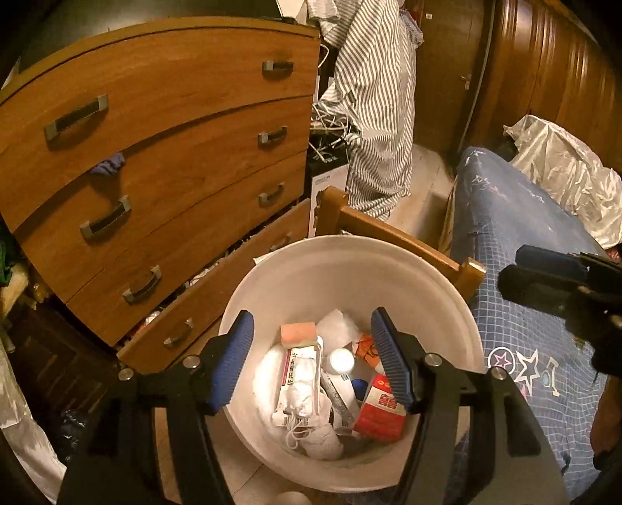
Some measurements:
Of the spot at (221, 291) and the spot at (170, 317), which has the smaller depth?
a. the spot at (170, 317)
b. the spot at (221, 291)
a. the spot at (170, 317)
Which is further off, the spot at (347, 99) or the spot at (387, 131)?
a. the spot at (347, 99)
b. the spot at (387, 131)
b. the spot at (387, 131)
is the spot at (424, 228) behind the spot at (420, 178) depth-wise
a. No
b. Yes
a. No
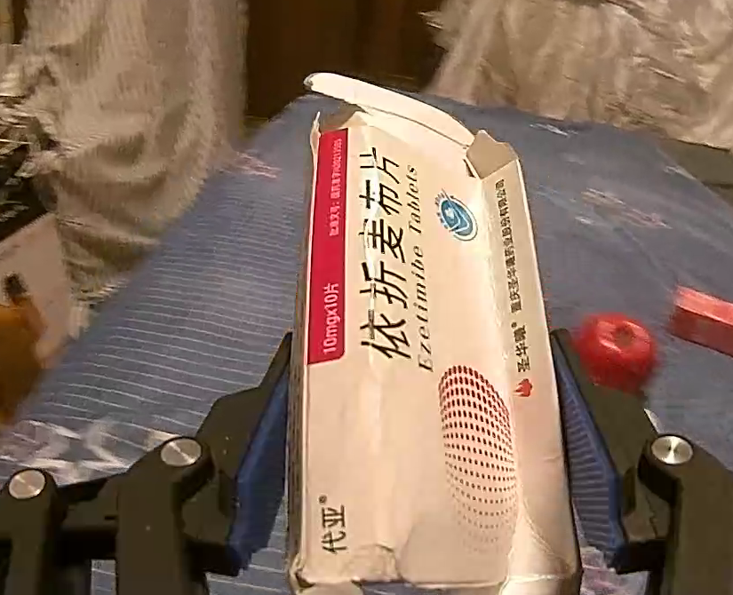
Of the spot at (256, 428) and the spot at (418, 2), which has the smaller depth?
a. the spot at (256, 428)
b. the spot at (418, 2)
a. the spot at (256, 428)
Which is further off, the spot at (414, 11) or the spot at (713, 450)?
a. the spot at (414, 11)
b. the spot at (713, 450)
a. the spot at (414, 11)
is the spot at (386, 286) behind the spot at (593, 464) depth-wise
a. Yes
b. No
a. Yes
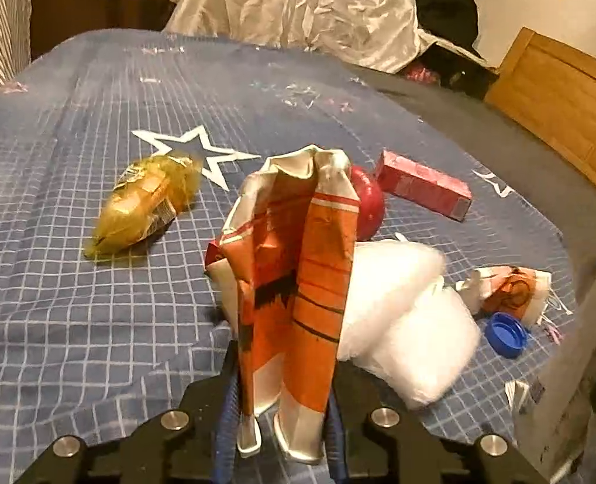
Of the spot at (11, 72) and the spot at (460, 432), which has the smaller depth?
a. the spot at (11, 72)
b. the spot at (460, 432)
b. the spot at (460, 432)
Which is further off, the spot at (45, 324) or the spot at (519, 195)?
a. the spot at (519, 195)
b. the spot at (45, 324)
a. the spot at (519, 195)
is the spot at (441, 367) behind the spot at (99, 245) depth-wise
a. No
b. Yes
a. No
